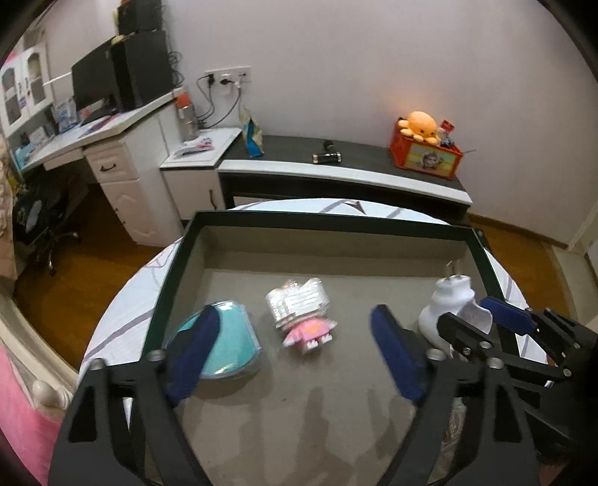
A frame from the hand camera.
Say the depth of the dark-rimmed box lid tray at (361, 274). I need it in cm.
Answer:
Depth: 21.7 centimetres.
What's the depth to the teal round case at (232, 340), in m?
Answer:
Roughly 0.141 metres from the viewpoint.
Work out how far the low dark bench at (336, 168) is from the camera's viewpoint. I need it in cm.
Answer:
Approximately 90.6 centimetres.
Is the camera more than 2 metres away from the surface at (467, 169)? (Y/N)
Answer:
N.
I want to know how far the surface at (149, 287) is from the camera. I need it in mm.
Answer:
About 204 millimetres from the camera.
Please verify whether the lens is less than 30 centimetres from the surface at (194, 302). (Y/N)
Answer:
Y.
